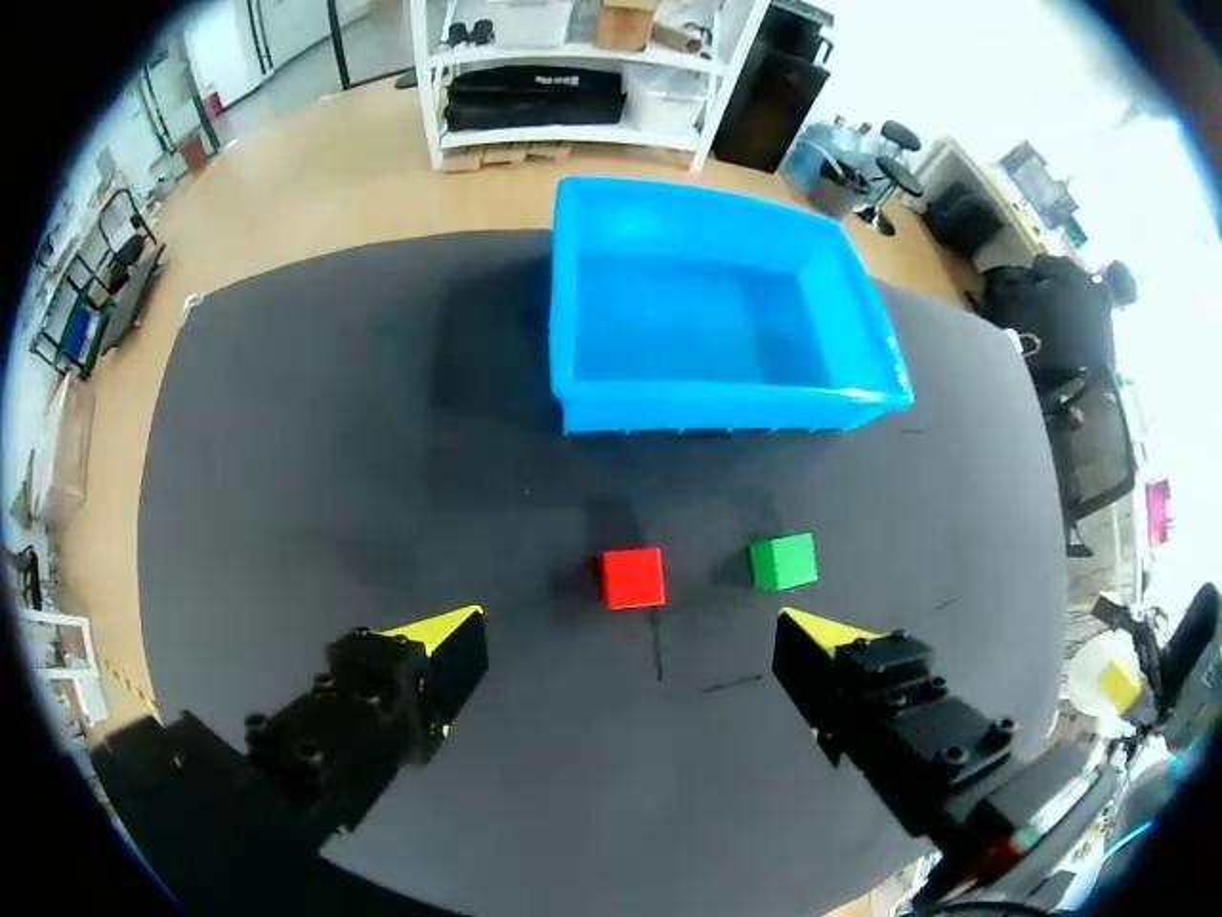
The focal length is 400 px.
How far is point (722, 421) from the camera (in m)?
0.24
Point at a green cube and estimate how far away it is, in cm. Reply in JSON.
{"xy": [783, 562], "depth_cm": 21.6}
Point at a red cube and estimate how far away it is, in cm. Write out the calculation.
Location: (634, 583)
Edges: (630, 549), (635, 608)
Apparent span = √((635 - 630)² + (608 - 549)²) = 59 px
True span ≈ 3.1 cm
Depth = focal length · true span / apparent span = 400 · 3.1 / 59 = 21.0 cm
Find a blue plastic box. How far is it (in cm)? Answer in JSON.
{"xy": [715, 310], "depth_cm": 28.5}
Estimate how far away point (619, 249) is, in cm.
27.4
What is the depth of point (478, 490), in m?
0.23
